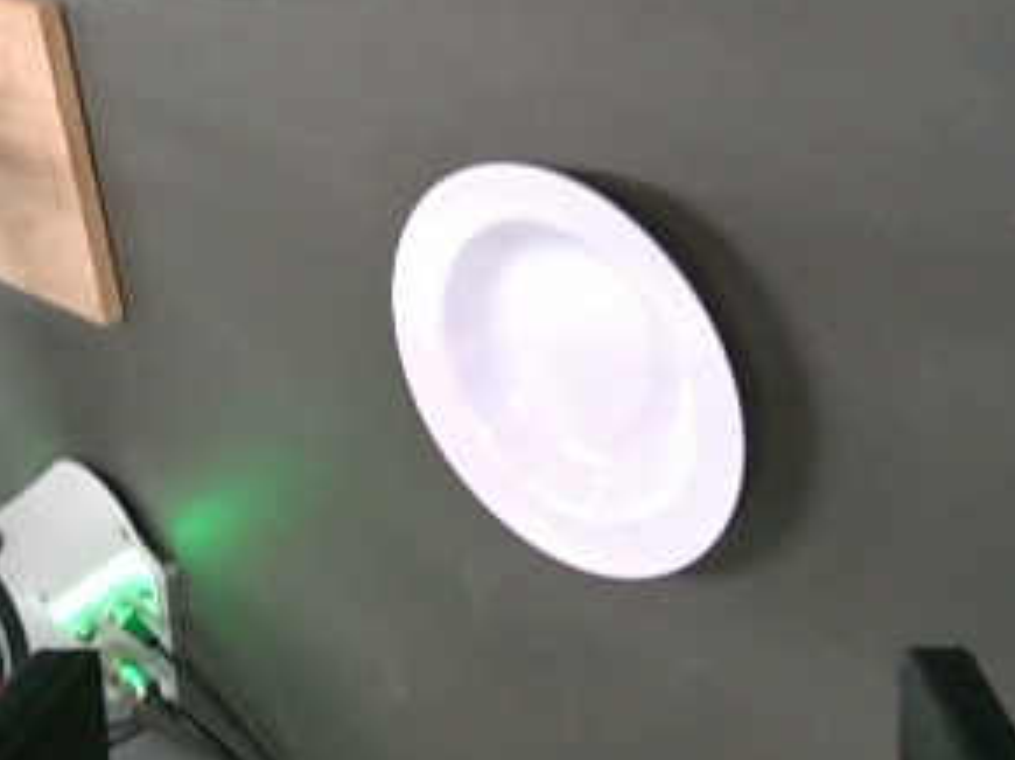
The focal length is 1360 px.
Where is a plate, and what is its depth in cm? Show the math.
Location: (568, 369)
Endpoints: (456, 176), (680, 568)
Span in the image = √((680 - 456)² + (568 - 176)²) = 451 px
True span ≈ 21.8 cm
Depth = focal length × true span / span in the image = 1360 × 21.8 / 451 = 65.7 cm
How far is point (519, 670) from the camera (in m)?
0.824
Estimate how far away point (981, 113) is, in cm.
50.9
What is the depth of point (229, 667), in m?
1.080
